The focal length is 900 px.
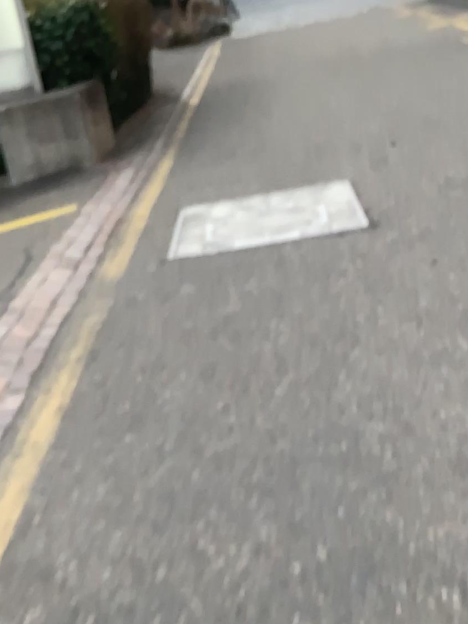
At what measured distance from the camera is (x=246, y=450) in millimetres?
2819

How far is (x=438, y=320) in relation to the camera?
137 inches

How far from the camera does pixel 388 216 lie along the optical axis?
4793 millimetres

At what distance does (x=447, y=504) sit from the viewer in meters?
2.35

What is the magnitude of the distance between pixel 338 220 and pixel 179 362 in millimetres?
1667

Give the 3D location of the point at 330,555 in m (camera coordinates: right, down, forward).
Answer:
(0.24, 0.60, 2.25)

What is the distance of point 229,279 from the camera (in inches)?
171

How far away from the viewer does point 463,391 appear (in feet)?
9.55

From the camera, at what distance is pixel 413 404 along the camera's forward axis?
114 inches

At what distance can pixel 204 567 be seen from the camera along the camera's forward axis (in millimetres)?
2294

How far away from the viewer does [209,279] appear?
440 centimetres

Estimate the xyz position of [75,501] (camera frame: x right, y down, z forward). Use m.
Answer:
(-0.48, 0.57, 2.72)

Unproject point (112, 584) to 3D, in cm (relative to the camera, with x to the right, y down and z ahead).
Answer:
(-31, 69, 230)
